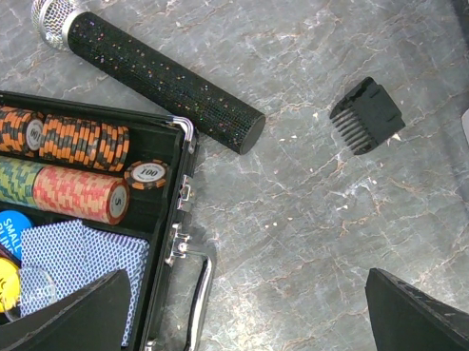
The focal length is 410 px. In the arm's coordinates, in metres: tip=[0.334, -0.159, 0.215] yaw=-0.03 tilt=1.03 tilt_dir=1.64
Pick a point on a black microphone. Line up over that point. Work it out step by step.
Black microphone: pixel (157, 71)
Going straight down, the gripper lands at: (287, 284)
Offset right in the picture: about -0.102 m
Offset up in the picture: about 0.174 m
Picture right, in the arm's axes = (cos(yaw), sin(yaw)) = (cos(-0.03), sin(-0.03)) = (1.000, -0.030)
Picture up, in the arm's axes = (-sin(yaw), cos(yaw)) = (0.030, 1.000)
Move = offset right * picture right + offset up * picture up = -0.102 * (1.000, -0.030) + 0.174 * (0.030, 1.000) = (-0.097, 0.177) m
New position = tip + move = (0.334, -0.159) + (-0.097, 0.177) = (0.237, 0.018) m
Length of the move = sqrt((-0.097)^2 + 0.177^2) = 0.202 m
Lined up before moving (within 0.02 m)? 0.202 >= 0.02, so no
